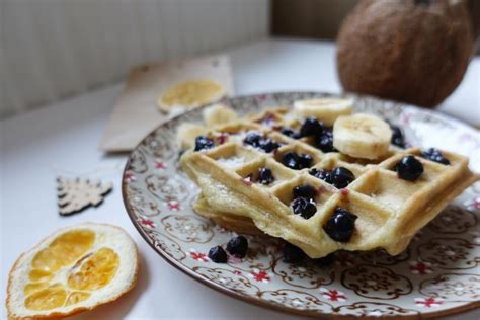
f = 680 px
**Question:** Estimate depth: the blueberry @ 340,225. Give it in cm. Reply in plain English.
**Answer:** From the viewpoint of this photo, the blueberry @ 340,225 is 31.3 centimeters away.

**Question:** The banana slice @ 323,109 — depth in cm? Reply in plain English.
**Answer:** In this image, the depth of the banana slice @ 323,109 is roughly 39.0 centimeters.

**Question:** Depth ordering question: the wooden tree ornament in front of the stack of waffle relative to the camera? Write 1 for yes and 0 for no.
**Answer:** 0

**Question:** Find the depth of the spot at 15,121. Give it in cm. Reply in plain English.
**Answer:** Along the camera's viewing axis, the spot at 15,121 is 48.8 centimeters out.

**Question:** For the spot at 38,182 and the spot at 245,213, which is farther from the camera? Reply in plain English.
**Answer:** Of the spot at 38,182 and the spot at 245,213, the one with the larger depth is the spot at 38,182.

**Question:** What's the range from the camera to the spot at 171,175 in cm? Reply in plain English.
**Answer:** Judging by eye, the spot at 171,175 is 38.7 centimeters from the camera.

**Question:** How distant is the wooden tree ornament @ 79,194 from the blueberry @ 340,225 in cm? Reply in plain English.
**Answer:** The direct distance between the blueberry @ 340,225 and the wooden tree ornament @ 79,194 works out to 16.5 centimeters.

